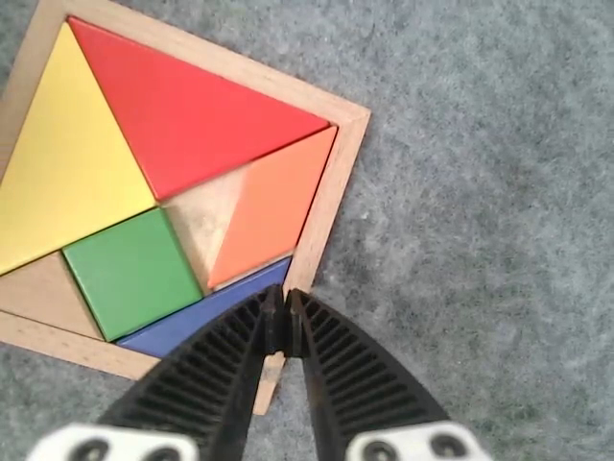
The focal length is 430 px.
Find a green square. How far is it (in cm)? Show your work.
Location: (130, 268)
Endpoints: (85, 296), (181, 249)
Size in pixels = √((181 − 85)² + (296 − 249)²) = 107 px
Physical size ≈ 3.5 cm
Depth = focal length × physical size / size in pixels = 430 × 3.5 / 107 = 14.1 cm
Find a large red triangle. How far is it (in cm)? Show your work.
Location: (193, 125)
Endpoints: (151, 186), (199, 69)
Size in pixels = √((199 − 151)² + (186 − 69)²) = 126 px
Physical size ≈ 4.5 cm
Depth = focal length × physical size / size in pixels = 430 × 4.5 / 126 = 15.4 cm
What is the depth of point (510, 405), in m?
0.182
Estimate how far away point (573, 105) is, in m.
0.188
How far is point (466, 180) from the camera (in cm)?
17.9
